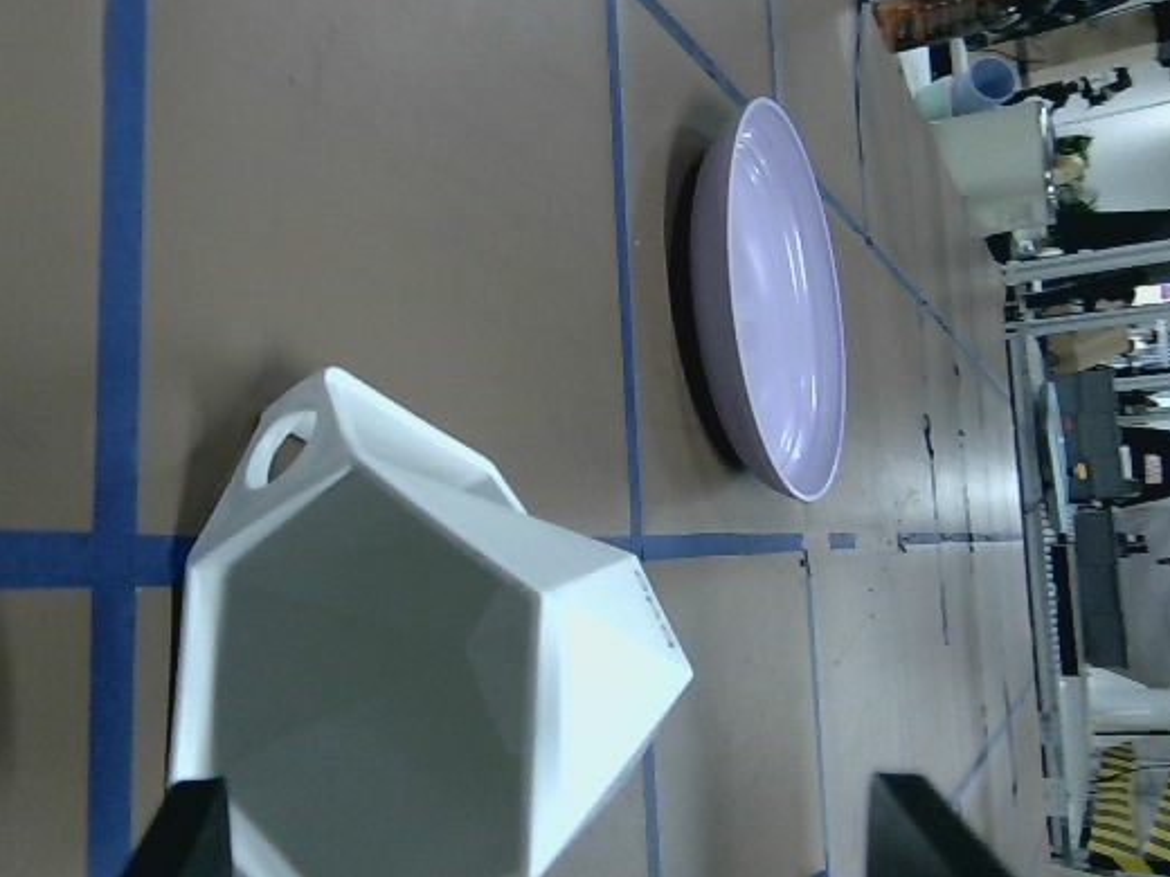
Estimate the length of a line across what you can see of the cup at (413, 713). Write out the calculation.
Physical size ≈ 8.8 cm
Endpoints: (190, 564), (581, 825)
Apparent size = √((581 − 190)² + (825 − 564)²) = 470 px
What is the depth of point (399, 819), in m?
0.175
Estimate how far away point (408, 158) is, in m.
0.286
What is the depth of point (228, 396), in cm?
22.0
